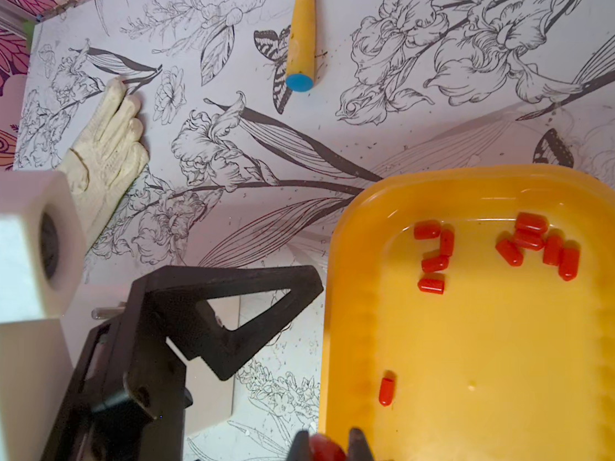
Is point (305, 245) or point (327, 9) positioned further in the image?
point (327, 9)

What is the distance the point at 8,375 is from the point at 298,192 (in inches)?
10.26

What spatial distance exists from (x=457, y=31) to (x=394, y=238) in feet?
0.517

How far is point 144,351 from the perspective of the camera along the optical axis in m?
0.152

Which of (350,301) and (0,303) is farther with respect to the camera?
(350,301)

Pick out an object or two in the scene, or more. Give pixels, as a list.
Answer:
- white box (206, 375)

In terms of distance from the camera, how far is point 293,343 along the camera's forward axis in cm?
32.3

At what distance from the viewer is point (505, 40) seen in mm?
269

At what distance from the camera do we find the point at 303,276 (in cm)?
18.5

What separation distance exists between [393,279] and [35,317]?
0.231 metres

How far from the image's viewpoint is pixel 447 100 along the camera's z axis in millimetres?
284

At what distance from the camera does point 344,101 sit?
1.085 feet

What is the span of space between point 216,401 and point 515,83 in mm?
335

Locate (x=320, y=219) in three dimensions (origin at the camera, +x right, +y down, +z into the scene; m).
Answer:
(0.012, -0.009, 0.327)

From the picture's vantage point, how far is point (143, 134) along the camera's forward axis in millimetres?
467

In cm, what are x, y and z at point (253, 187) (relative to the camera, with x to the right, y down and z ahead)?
(-5.1, -3.9, 36.9)

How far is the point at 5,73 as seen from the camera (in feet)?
2.234

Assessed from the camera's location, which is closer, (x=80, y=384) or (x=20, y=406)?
(x=20, y=406)
